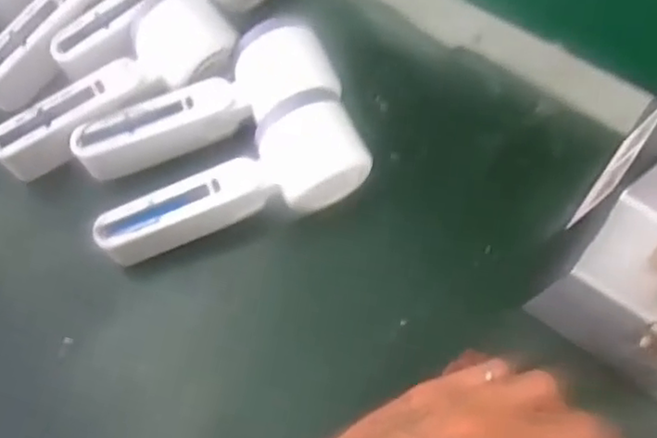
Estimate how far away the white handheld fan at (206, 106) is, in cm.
40.7
